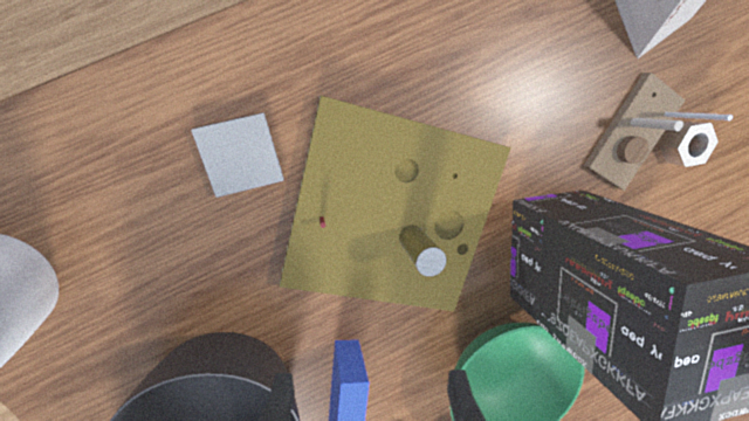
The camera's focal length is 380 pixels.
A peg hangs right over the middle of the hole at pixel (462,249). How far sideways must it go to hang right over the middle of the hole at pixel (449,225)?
About 0.03 m
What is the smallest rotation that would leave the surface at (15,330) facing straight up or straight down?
About 87 degrees
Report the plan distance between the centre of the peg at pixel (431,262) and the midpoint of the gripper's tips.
About 0.08 m
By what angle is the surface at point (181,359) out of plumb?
About 11 degrees
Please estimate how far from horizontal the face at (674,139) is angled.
About 89 degrees
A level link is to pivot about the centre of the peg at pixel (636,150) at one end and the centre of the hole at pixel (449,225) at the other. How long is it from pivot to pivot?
About 0.19 m
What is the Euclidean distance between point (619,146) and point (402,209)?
About 0.22 m
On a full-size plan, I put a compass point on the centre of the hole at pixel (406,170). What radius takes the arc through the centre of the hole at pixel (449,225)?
About 0.07 m
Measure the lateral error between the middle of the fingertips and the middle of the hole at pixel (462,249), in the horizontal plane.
About 0.13 m
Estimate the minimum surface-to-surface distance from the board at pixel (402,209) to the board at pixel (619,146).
About 0.09 m
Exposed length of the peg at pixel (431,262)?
About 0.05 m
